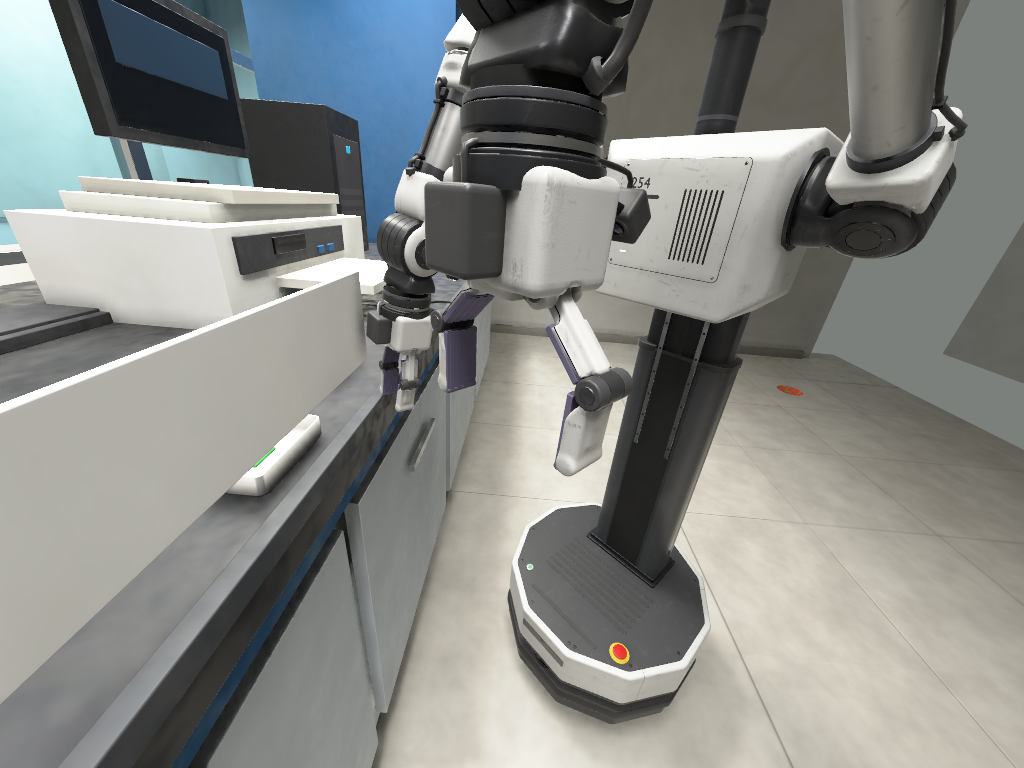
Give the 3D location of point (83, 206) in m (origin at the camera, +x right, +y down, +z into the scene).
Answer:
(-0.918, -0.380, 0.805)

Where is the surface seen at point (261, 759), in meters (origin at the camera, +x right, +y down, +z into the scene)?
(-0.253, 0.380, 0.380)

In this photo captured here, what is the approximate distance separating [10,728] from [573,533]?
3.781 feet

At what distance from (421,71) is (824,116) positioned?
3.148 m

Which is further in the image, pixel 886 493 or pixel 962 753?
pixel 886 493

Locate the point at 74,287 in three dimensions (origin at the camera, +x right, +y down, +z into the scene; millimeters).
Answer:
(-944, -208, 811)

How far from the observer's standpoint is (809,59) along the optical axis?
2.841 metres

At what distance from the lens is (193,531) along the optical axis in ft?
1.199

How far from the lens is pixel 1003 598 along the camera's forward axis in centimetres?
142.6

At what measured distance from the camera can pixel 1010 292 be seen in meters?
3.812

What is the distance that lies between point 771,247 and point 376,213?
2390 mm

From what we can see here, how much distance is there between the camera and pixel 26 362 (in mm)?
646

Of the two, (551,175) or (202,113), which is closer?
(551,175)

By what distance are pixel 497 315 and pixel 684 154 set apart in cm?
327.8

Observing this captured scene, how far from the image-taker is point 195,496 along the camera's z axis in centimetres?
25.2

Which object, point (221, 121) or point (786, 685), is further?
point (221, 121)

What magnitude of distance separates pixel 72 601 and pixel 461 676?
3.718 ft

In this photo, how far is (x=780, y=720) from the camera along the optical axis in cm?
102.2

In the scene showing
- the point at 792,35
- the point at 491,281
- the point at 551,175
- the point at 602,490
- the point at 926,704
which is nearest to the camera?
the point at 551,175

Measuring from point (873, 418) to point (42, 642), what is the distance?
150.13 inches

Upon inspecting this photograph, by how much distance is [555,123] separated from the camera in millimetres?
139

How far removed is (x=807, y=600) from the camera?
1.356 meters

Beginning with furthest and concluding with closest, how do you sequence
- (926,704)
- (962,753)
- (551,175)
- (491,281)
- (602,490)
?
1. (602,490)
2. (926,704)
3. (962,753)
4. (491,281)
5. (551,175)
